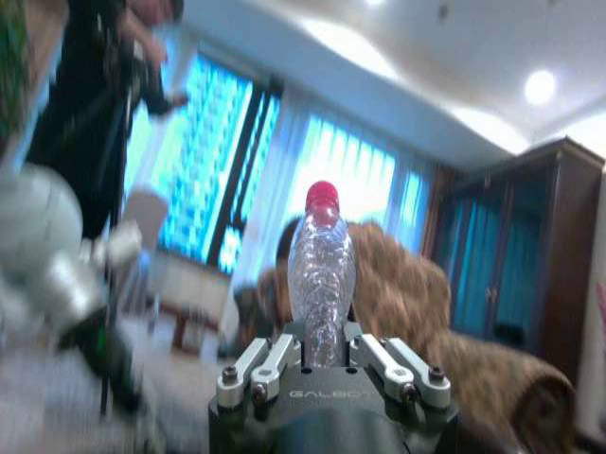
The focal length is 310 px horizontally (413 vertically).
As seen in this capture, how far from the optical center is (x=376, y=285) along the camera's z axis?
1630mm

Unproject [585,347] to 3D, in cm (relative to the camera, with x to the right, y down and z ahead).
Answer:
(210.4, 65.8, 229.4)

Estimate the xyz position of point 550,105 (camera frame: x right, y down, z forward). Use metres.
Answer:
(2.296, -0.886, 2.861)

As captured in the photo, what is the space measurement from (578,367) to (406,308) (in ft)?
5.57

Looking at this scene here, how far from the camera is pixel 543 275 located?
235.8 cm

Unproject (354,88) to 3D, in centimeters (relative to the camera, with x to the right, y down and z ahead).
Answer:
(52.2, -115.2, 329.4)

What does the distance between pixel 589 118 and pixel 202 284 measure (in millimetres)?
3921

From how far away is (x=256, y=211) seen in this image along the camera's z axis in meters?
3.54

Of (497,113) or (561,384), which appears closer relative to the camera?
(561,384)

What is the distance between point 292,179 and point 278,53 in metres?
1.05

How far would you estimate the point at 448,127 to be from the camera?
3.27 m

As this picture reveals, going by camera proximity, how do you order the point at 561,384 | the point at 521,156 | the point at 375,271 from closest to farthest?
the point at 561,384, the point at 375,271, the point at 521,156

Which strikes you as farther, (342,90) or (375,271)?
(342,90)

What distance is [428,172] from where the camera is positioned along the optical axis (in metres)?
4.07

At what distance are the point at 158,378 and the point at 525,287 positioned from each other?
2.75 m

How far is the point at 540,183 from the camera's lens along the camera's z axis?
8.415 ft

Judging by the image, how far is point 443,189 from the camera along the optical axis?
390.9cm

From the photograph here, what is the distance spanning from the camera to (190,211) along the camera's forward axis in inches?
135.20

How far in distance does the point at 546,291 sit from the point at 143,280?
11.005 feet

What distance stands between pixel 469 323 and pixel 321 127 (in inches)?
91.18

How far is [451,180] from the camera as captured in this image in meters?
4.06

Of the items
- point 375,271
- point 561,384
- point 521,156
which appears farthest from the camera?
point 521,156

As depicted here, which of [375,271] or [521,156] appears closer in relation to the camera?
[375,271]
